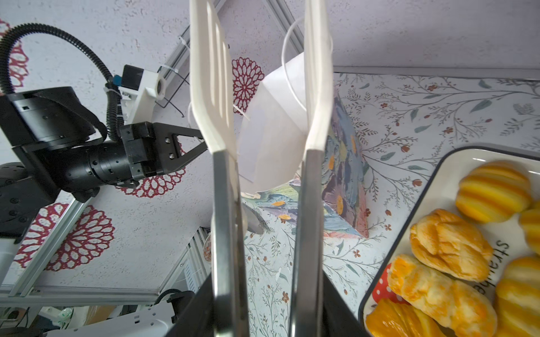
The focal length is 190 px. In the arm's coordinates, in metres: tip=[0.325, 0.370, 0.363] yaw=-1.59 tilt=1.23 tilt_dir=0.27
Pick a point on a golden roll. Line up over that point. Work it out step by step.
Golden roll: pixel (450, 247)
Going straight down, the gripper lands at: (392, 303)
Offset right in the picture ≈ 0.098 m
Offset up in the picture ≈ 0.057 m
Picture right, in the arm's axes = (cos(yaw), sin(yaw)) = (cos(-1.59), sin(-1.59)) = (-0.019, -1.000)
Picture up, in the arm's axes = (-sin(yaw), cos(yaw)) = (1.000, -0.019)
Move = offset right · picture right + offset up · picture up = 0.098 · (-0.019, -1.000) + 0.057 · (1.000, -0.019) = (0.055, -0.099) m
New position = tip + move = (0.325, 0.370) + (0.055, -0.099) = (0.380, 0.271) m
Distance to move = √(0.055² + (-0.099)²) = 0.113 m
Already lined up (within 0.02 m)? 0.113 ≥ 0.02, so no
